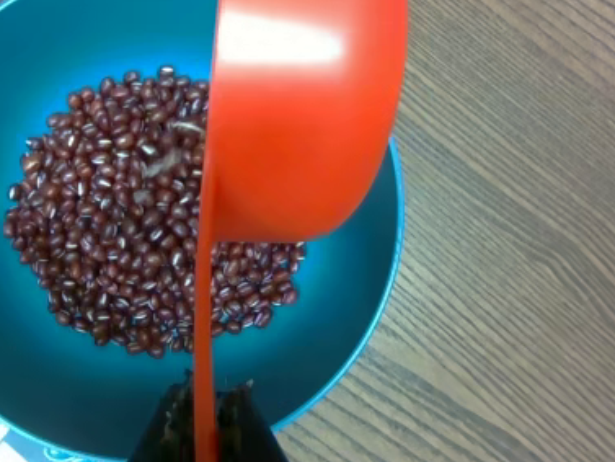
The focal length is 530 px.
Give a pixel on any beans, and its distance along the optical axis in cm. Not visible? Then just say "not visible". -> x=119, y=239, 20.5 cm
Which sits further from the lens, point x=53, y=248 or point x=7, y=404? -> Point x=53, y=248.
